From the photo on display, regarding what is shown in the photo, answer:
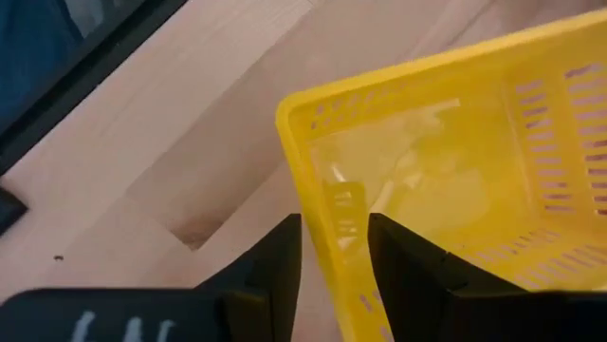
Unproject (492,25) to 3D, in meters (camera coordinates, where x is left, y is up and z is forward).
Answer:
(-0.110, 0.087, 0.178)

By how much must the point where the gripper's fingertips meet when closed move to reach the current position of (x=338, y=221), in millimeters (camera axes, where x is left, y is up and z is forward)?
(-7, -7, 53)

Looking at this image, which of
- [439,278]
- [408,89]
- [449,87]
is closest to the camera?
[439,278]

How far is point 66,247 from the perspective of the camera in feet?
0.49

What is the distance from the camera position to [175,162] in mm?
155

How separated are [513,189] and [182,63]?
19.4 cm

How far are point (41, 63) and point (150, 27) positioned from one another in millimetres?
54

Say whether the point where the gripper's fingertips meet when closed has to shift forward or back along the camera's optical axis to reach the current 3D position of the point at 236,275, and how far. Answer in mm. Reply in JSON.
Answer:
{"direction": "back", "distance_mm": 47}

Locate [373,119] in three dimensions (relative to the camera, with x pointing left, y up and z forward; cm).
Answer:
(-3.6, 2.8, 15.9)

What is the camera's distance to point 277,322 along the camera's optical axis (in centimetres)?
6.2

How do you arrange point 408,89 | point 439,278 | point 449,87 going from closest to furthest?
point 439,278 → point 408,89 → point 449,87

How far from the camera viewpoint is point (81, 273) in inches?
5.91

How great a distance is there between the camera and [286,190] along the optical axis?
0.536ft

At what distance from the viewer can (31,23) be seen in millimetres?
146

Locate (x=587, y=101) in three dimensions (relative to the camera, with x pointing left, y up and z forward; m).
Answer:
(-0.132, 0.033, 0.141)

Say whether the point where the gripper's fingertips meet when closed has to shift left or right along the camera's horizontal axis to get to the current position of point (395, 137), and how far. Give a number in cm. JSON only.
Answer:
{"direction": "right", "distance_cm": 3.9}

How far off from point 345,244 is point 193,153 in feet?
0.30

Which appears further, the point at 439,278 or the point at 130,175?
the point at 130,175

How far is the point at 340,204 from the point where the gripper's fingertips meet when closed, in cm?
5.4

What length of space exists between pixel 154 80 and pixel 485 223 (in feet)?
0.64

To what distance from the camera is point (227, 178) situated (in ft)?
0.52

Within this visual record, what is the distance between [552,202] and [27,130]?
27.3 cm

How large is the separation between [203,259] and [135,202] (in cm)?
4.4

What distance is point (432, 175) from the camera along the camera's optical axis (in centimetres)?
17.1

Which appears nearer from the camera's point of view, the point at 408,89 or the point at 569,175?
the point at 408,89

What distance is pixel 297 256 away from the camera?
8.7cm
